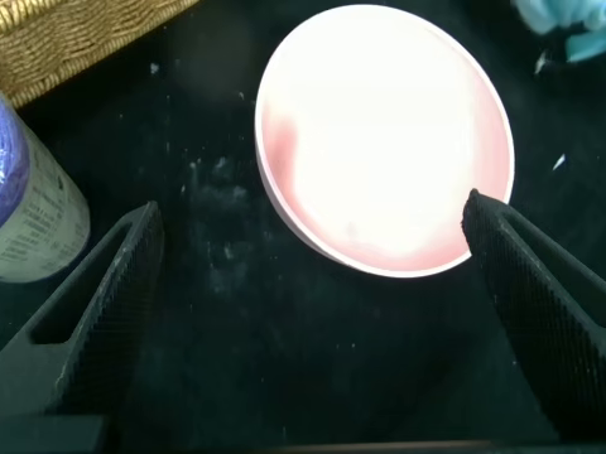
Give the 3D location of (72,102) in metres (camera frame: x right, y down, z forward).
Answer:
(-0.137, -0.074, 0.234)

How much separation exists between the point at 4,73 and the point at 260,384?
0.215 metres

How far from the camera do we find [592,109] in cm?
36.9

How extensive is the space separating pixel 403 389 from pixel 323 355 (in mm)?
59

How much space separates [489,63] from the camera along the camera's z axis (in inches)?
13.45

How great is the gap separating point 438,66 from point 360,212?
99mm

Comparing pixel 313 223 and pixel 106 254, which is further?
pixel 313 223

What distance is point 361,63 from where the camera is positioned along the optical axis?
24.9 cm

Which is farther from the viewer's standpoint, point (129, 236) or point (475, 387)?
point (475, 387)

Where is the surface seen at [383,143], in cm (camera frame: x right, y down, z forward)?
(5.3, -5.6, 27.6)

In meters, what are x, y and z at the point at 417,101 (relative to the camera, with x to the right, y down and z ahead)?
(0.072, -0.080, 0.264)

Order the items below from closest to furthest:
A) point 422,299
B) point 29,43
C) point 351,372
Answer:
1. point 29,43
2. point 351,372
3. point 422,299

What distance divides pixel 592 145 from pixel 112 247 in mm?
404

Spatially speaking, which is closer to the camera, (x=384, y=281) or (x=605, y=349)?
(x=605, y=349)

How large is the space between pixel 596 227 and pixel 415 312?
18.6 cm

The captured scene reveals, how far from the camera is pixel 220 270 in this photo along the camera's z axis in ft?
0.801

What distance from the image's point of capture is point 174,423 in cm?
22.2

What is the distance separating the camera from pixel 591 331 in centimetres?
7.6

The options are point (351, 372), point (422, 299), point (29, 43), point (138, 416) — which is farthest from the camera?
point (422, 299)

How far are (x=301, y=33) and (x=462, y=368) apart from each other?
0.237m

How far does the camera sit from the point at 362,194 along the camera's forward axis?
0.272m

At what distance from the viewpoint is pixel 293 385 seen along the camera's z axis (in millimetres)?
246

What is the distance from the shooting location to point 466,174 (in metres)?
0.254
